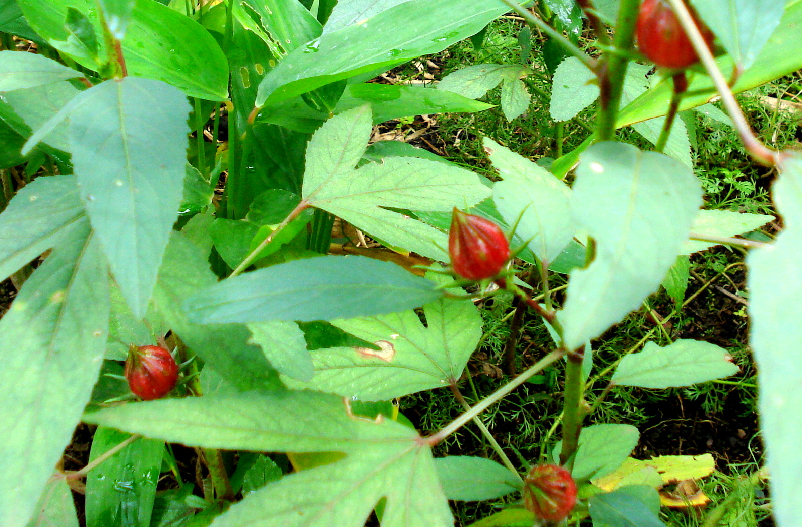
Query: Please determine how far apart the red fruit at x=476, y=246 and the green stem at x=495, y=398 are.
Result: Approx. 8.1 centimetres
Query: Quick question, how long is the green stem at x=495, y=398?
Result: Approx. 7.3 centimetres
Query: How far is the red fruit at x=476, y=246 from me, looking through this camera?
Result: Approx. 31.7 centimetres
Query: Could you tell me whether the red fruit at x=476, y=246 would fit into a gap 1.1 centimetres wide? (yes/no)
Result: No
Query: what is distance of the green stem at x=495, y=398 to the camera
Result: Approx. 36.1 centimetres
